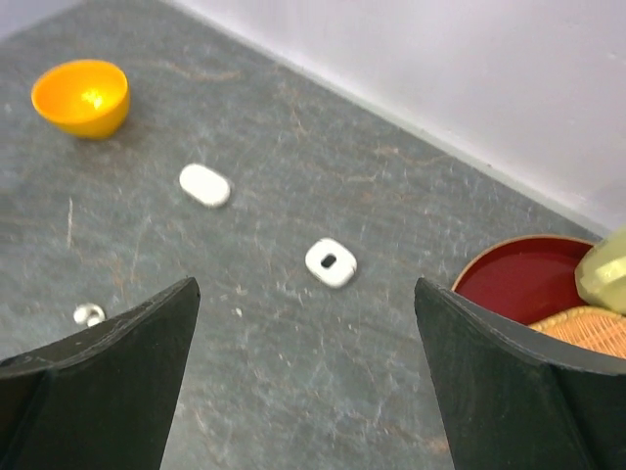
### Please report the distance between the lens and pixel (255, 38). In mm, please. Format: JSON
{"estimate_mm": 645}

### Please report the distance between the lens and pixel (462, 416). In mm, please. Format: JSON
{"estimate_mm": 105}

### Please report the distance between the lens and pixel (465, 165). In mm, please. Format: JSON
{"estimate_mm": 523}

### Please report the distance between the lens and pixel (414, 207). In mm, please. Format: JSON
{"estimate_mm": 483}

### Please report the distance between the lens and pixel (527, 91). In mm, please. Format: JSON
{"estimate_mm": 452}

